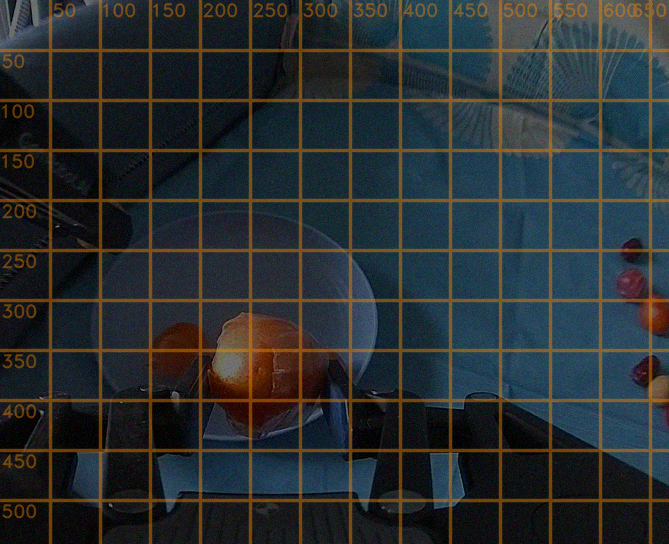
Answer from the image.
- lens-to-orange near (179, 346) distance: 276 mm.
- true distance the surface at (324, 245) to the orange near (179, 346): 143 mm.
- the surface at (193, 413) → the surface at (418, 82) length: 615 mm.
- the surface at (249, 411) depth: 118 mm.
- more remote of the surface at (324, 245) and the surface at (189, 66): The surface at (189, 66).
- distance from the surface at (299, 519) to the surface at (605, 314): 413 mm.
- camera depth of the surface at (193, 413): 98 mm.
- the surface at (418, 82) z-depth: 610 mm.
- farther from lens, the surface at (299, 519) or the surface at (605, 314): The surface at (605, 314).
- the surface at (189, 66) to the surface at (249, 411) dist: 423 mm.
